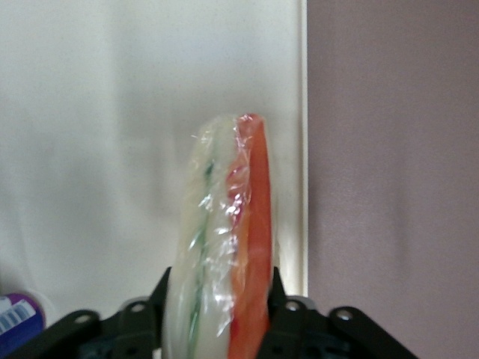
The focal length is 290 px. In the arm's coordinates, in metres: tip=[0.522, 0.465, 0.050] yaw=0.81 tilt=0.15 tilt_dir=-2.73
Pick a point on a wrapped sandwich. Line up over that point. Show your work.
Wrapped sandwich: pixel (224, 232)
Where the gripper would land: (224, 278)
Error right in the image ≈ 0.008 m
Error up in the image ≈ 0.034 m
Image right, in the arm's axes = (cos(yaw), sin(yaw)) = (cos(0.81), sin(0.81)) = (0.689, 0.724)
Image up, in the arm's axes = (-sin(yaw), cos(yaw)) = (-0.724, 0.689)
Move = error right × image right + error up × image up = 0.008 × (0.689, 0.724) + 0.034 × (-0.724, 0.689) = (-0.019, 0.029) m
Goal = tip + move = (0.522, 0.465) + (-0.019, 0.029) = (0.503, 0.494) m
Distance to move = √((-0.019)² + 0.029²) = 0.035 m
Lined up before moving (within 0.02 m)? 0.035 ≥ 0.02, so no
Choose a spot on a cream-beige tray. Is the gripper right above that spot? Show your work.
Cream-beige tray: pixel (97, 149)
Where the gripper would land: (224, 278)
Error right in the image ≈ -0.106 m
Error up in the image ≈ 0.074 m
Image right, in the arm's axes = (cos(yaw), sin(yaw)) = (cos(0.81), sin(0.81)) = (0.689, 0.724)
Image up, in the arm's axes = (-sin(yaw), cos(yaw)) = (-0.724, 0.689)
Move = error right × image right + error up × image up = -0.106 × (0.689, 0.724) + 0.074 × (-0.724, 0.689) = (-0.127, -0.026) m
Goal = tip + move = (0.522, 0.465) + (-0.127, -0.026) = (0.395, 0.439) m
Distance to move = √((-0.127)² + (-0.026)²) = 0.130 m
Lined up (within 0.02 m)? 0.130 ≥ 0.02, so no
